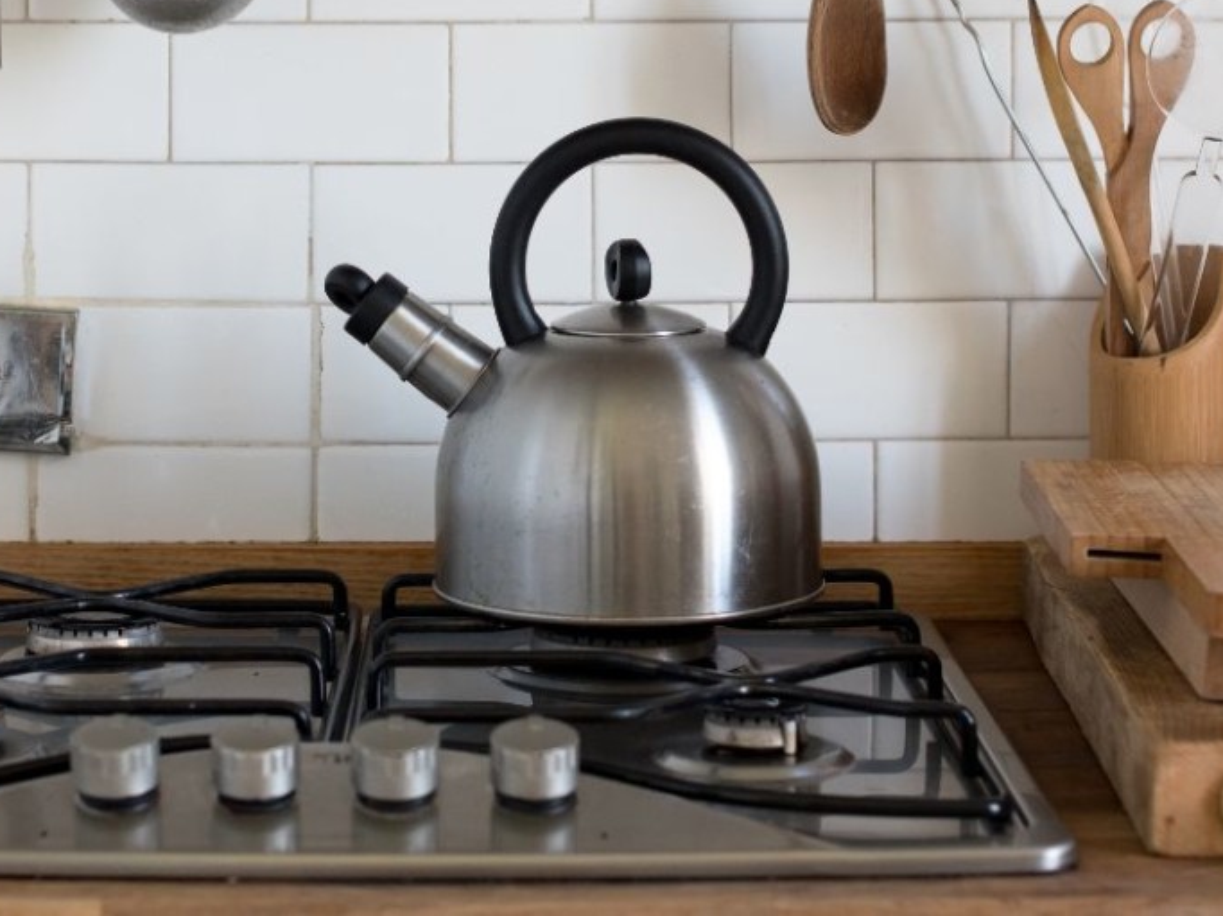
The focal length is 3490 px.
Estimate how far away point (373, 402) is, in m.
1.879
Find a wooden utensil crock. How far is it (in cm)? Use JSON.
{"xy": [1171, 386], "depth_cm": 177.8}
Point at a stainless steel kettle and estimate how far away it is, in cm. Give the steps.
Position in the image: (610, 423)
Endpoints: (511, 187), (700, 622)
Size in pixels = √((700 - 511)² + (622 - 187)²) = 474 px
Physical size ≈ 22.9 cm
Distance = focal length · physical size / size in pixels = 3490 · 22.9 / 474 = 168.6 cm
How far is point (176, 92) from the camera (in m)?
1.871
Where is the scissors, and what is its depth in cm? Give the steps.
Position in the image: (1125, 110)
Endpoints: (1107, 9), (1146, 280)
Size in pixels = √((1146 - 1107)² + (280 - 9)²) = 274 px
Physical size ≈ 14.2 cm
Distance = focal length · physical size / size in pixels = 3490 · 14.2 / 274 = 180.9 cm
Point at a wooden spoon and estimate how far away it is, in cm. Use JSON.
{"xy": [1087, 176], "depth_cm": 178.1}
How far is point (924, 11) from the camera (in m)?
1.869
